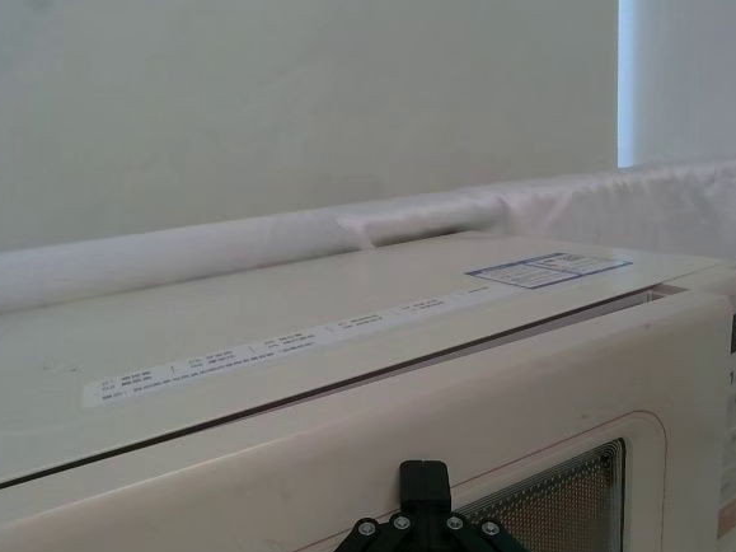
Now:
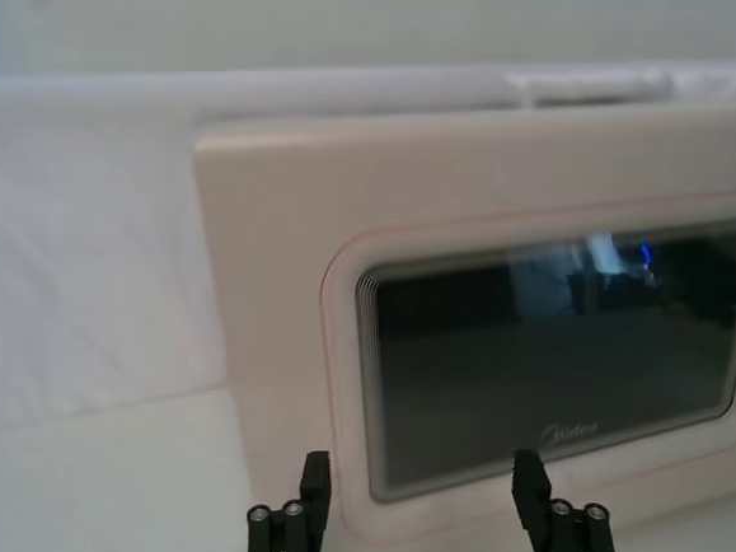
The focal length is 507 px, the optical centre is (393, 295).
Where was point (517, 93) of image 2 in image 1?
[354, 236]
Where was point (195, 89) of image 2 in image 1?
out of view
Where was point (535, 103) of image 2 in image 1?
[375, 243]
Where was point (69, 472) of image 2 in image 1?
out of view
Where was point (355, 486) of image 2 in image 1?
out of view
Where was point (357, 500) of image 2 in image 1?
out of view
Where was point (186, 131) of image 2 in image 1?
out of view
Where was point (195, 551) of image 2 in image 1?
out of view
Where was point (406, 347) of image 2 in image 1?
out of view
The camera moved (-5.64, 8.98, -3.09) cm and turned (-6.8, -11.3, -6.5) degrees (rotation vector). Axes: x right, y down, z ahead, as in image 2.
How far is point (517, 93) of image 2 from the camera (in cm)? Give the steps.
In image 1: (354, 236)
Lens distortion: small
With the camera's turn undone = (354, 236) rotated by (6.8, 11.3, 6.5) degrees = (465, 175)
Shift in y = 175 - 93 = 82 px
Pixels from centre = 175 - 295 = -120 px
Depth = (focal length × move down - pixels from centre × move ahead) / shift = (507 × 8.98 - (-120) × (-3.09)) / 82 = (4552.86 - 370.8) / 82 = 4182.06 / 82 = 51.0 cm
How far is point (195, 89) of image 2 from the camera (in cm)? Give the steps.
In image 1: out of view, so can't triangulate
Estimated depth ≈ 42.1 cm
